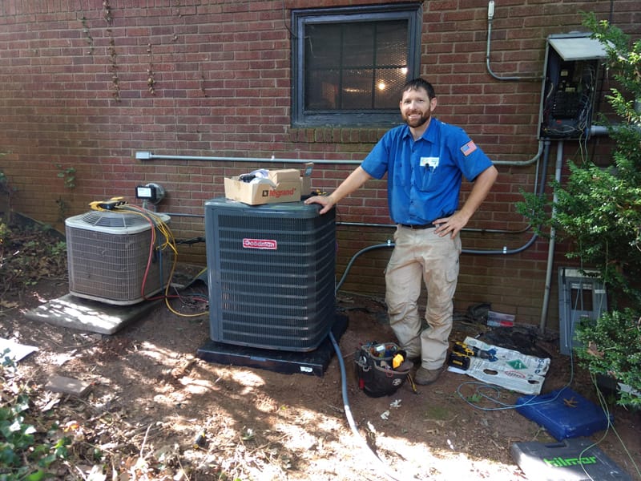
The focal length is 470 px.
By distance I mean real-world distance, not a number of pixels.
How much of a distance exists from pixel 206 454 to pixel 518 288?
299 cm

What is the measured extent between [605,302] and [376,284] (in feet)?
6.22

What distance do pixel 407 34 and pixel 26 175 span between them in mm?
4398

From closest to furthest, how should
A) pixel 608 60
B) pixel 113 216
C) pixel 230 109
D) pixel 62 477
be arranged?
1. pixel 62 477
2. pixel 608 60
3. pixel 113 216
4. pixel 230 109

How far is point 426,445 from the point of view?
8.89ft

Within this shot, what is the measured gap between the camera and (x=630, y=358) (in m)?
2.58

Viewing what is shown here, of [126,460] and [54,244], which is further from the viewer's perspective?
[54,244]

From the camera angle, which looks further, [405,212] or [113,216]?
[113,216]

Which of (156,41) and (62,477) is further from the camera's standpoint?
(156,41)

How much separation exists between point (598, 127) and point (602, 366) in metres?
1.96

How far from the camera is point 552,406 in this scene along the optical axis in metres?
3.02

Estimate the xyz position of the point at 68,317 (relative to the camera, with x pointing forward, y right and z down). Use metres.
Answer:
(3.80, -2.02, 0.62)

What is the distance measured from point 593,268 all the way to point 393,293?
69.8 inches

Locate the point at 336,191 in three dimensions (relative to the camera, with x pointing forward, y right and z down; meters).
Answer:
(3.33, 0.12, -0.34)

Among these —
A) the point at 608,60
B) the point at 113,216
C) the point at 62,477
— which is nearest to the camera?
the point at 62,477

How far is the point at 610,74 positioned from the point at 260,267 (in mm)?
3087

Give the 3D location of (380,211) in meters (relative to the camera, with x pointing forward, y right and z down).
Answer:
(4.39, 0.55, -0.27)

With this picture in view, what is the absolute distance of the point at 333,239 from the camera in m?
3.58

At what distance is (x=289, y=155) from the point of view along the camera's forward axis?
4.54m

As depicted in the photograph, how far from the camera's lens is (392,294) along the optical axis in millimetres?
3449

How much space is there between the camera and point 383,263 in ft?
14.8

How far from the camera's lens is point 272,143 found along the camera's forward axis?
4.55 meters

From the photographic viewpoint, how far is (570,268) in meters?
3.99
